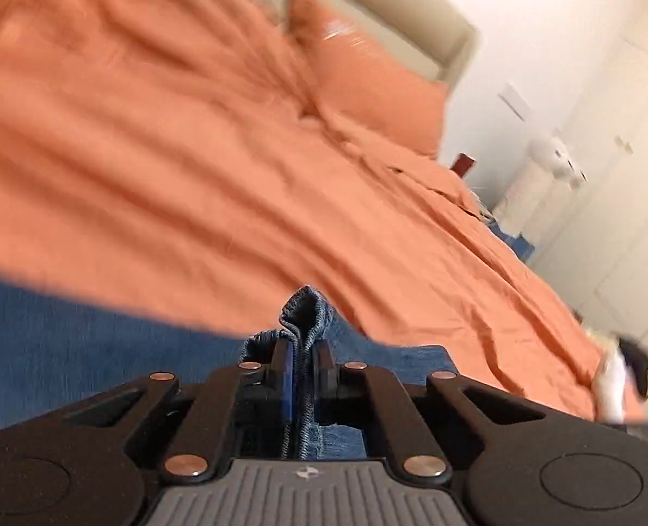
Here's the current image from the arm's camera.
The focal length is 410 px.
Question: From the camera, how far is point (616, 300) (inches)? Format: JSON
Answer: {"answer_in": 73.2}

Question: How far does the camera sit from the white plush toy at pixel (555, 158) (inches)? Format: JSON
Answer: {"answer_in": 65.9}

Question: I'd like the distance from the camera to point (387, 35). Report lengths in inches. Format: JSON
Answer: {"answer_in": 50.2}

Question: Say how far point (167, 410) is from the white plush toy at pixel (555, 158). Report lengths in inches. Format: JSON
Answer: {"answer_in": 80.0}

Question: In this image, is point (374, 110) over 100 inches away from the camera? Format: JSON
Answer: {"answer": false}

